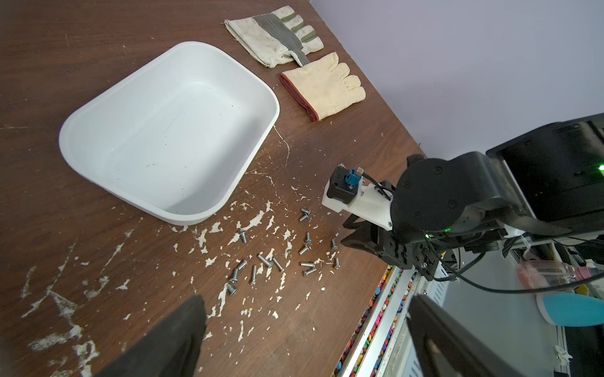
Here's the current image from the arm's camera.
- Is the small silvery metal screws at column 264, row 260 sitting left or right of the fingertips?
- Left.
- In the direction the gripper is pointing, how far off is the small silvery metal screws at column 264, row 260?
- 0.158 m.
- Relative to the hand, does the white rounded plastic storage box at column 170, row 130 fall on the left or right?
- Left.
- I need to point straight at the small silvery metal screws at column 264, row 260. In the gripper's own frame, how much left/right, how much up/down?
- Left by 0.056 m, down by 0.133 m.
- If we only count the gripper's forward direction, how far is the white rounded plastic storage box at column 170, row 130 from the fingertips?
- 0.241 m.
